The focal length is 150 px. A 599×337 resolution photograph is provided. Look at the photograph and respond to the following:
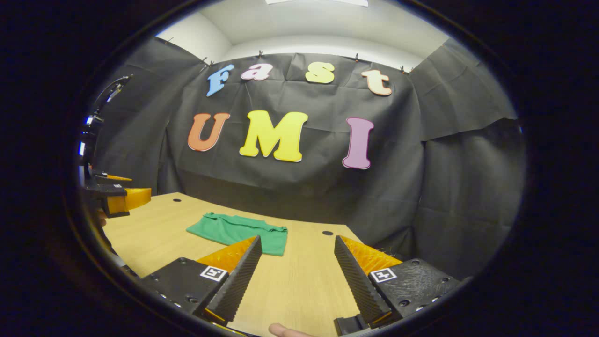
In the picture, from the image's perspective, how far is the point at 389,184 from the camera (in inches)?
27.97

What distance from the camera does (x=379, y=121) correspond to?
2.362 feet

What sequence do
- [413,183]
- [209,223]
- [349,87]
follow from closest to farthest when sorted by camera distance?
[209,223], [413,183], [349,87]

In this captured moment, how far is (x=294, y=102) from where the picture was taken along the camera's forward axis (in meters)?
0.816

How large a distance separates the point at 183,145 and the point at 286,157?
766 millimetres

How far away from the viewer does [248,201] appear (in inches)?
31.17

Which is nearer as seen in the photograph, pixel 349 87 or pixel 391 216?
pixel 391 216

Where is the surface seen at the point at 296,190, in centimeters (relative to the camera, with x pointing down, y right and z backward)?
(10.7, -2.3, -77.3)

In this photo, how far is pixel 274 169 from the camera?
0.779m

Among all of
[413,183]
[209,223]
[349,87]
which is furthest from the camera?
[349,87]

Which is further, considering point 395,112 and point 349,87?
point 349,87

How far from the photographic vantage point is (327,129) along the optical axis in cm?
77.3

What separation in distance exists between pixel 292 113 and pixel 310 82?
31.5 centimetres

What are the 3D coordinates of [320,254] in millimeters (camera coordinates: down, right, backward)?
(330, 71, -454)

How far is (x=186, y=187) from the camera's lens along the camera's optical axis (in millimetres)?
794

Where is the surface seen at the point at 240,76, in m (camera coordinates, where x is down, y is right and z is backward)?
(-0.838, -0.465, -0.863)

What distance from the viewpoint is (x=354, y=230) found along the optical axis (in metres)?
0.759

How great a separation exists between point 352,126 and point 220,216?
841mm

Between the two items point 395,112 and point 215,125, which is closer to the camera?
point 395,112

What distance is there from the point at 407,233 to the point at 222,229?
0.940 metres

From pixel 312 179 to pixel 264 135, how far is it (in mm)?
389

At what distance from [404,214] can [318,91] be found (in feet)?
3.182

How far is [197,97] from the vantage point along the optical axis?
85.0 centimetres
